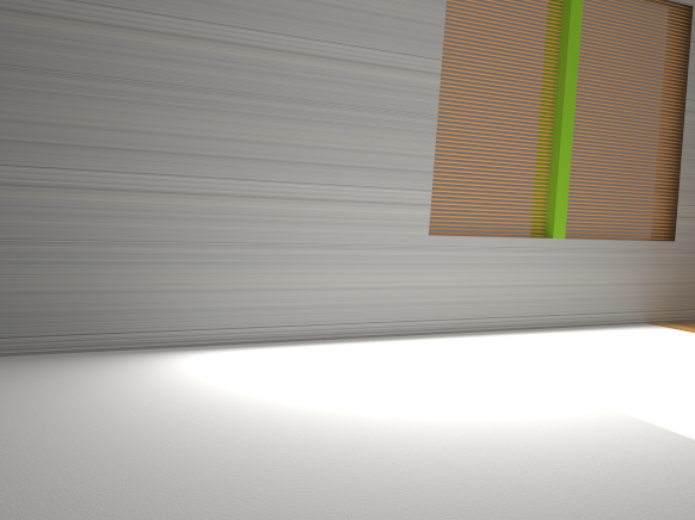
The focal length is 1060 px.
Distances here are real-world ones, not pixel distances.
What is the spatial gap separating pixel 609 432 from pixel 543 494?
114 cm

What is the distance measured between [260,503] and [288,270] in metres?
3.00

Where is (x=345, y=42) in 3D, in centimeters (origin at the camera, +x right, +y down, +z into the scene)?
(-1, -134, 643)

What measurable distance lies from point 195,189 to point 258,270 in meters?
0.66

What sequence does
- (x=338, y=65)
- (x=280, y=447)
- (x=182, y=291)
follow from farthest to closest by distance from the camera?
(x=338, y=65) > (x=182, y=291) > (x=280, y=447)

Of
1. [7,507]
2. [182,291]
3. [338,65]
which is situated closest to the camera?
[7,507]

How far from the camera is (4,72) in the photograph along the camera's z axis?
5.06 m

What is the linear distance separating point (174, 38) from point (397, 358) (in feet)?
7.30

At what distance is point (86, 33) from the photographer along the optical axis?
5.32 metres

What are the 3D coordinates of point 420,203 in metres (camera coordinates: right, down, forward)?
(0.48, -0.38, 7.00)

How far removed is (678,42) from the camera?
902cm

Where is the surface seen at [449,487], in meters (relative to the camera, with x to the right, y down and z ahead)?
(0.35, 0.79, 3.83)

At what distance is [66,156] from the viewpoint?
534 centimetres

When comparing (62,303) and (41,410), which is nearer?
(41,410)

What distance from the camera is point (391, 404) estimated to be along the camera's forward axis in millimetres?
5011

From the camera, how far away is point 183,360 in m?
5.58

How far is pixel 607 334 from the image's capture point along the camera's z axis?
26.0 feet

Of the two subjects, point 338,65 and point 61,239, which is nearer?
point 61,239

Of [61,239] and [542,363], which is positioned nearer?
[61,239]

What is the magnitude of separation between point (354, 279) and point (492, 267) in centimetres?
127

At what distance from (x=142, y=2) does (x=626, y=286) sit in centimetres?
473

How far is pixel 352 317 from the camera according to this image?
674 cm

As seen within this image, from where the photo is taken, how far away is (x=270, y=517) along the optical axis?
3332mm
